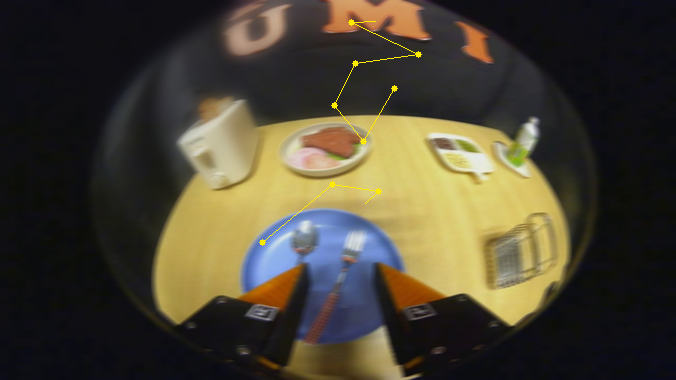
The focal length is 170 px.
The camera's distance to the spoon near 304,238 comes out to 8.8 inches.
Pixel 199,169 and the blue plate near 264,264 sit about 10.3 inches from each other.
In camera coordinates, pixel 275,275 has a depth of 7.8 inches.
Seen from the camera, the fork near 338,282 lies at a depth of 7.5 inches.
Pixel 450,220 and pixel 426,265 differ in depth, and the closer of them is pixel 426,265.
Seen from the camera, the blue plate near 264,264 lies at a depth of 8.1 inches.
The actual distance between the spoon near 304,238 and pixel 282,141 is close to 13.7 inches.
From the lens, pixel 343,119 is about 19.9 inches away.
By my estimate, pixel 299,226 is 9.3 inches from the camera.
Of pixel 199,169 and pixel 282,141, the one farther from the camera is pixel 282,141.
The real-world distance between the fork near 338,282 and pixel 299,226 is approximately 4.0 inches.
